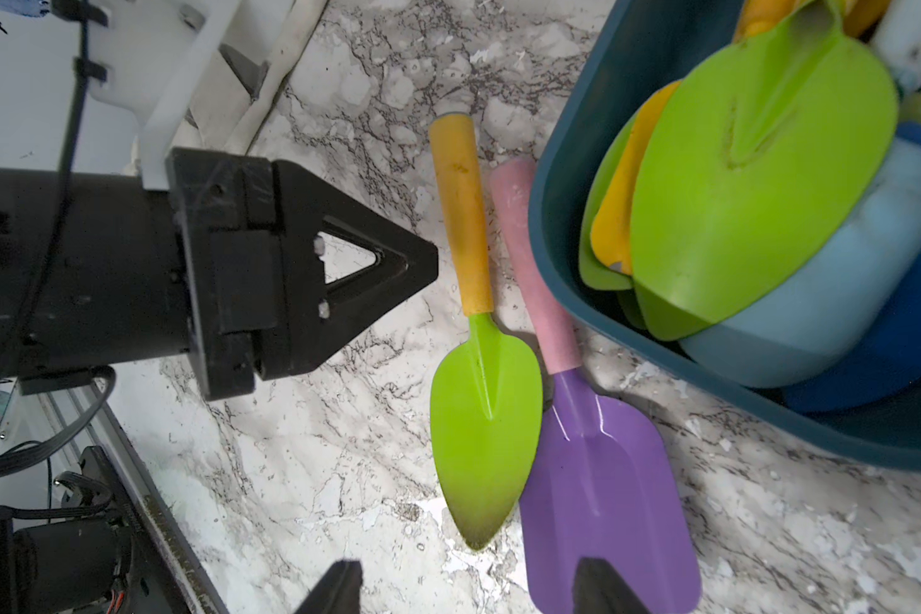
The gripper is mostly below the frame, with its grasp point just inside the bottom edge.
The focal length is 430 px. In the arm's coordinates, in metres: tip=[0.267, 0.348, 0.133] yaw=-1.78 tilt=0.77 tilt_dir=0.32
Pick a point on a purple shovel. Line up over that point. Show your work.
Purple shovel: at (600, 491)
Going straight down, the gripper lands at: (570, 507)
Error right in the picture: about 0.014 m
Error up in the picture: about 0.007 m
Picture right, in the arm's axes = (cos(yaw), sin(yaw)) = (cos(-1.78), sin(-1.78)) = (-0.208, -0.978)
Picture up, in the arm's axes = (-sin(yaw), cos(yaw)) = (0.978, -0.208)
Move = error right * picture right + error up * picture up = 0.014 * (-0.208, -0.978) + 0.007 * (0.978, -0.208) = (0.004, -0.015) m
Goal = tip + move = (0.267, 0.348) + (0.004, -0.015) = (0.271, 0.333) m
Distance to move = sqrt(0.004^2 + (-0.015)^2) = 0.016 m
Lined up before moving (within 0.02 m)? 0.016 < 0.02, so yes
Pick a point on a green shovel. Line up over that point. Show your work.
Green shovel: at (484, 423)
Going straight down, the gripper lands at: (570, 507)
Error right in the picture: about -0.046 m
Error up in the picture: about 0.036 m
Picture right, in the arm's axes = (cos(yaw), sin(yaw)) = (cos(-1.78), sin(-1.78)) = (-0.208, -0.978)
Picture up, in the arm's axes = (-sin(yaw), cos(yaw)) = (0.978, -0.208)
Move = error right * picture right + error up * picture up = -0.046 * (-0.208, -0.978) + 0.036 * (0.978, -0.208) = (0.045, 0.037) m
Goal = tip + move = (0.267, 0.348) + (0.045, 0.037) = (0.312, 0.385) m
Distance to move = sqrt(0.045^2 + 0.037^2) = 0.058 m
Lined up before moving (within 0.02 m)? 0.058 >= 0.02, so no
